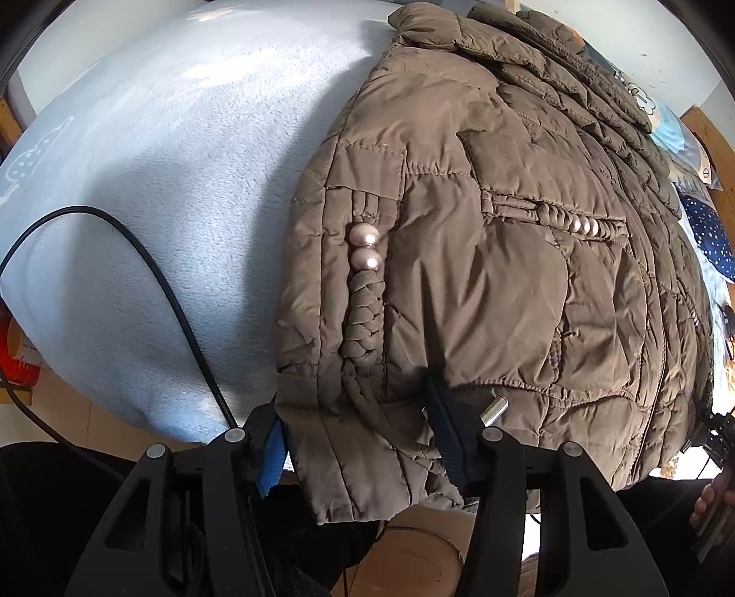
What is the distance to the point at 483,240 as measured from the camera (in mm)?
109

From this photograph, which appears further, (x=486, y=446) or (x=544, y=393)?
(x=544, y=393)

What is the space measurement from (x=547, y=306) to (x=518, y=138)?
0.336 feet

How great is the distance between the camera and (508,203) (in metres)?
0.116

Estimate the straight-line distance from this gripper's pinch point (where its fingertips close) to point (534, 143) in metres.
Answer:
0.175

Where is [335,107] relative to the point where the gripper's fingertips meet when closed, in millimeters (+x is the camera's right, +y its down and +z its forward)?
(-21, -175, 31)

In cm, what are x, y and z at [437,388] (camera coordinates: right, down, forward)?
(2.6, 2.9, 9.6)

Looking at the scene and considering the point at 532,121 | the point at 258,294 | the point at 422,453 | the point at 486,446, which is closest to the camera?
the point at 486,446

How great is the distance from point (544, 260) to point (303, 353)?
0.369 feet

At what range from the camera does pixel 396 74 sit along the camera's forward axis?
0.129 meters

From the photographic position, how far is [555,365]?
10.6 cm

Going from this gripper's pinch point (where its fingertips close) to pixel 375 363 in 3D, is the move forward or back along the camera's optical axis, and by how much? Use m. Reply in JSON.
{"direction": "back", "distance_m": 0.027}

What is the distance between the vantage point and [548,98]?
0.180m

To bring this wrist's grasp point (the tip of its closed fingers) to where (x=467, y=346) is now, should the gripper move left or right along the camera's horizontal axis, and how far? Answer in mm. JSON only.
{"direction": "right", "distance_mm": 39}

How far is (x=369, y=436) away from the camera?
9.9 centimetres

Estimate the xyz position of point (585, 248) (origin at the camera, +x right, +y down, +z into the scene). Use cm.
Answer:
(12.4, -3.3, 12.1)

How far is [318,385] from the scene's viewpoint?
0.099m

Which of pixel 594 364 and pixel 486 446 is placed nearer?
pixel 486 446

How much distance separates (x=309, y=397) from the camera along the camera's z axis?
0.097 m

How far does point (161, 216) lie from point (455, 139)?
0.537 feet

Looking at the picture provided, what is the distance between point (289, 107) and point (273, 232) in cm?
10.6

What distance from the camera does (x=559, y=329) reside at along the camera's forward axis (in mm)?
110

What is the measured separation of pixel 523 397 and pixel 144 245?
20.3cm

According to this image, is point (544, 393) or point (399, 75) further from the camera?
point (399, 75)

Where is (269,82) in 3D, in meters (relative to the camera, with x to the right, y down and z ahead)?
(-0.078, -0.181, 0.165)

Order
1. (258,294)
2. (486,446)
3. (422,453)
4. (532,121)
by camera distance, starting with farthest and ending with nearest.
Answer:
(532,121)
(258,294)
(422,453)
(486,446)

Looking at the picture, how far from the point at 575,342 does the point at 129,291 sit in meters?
0.228
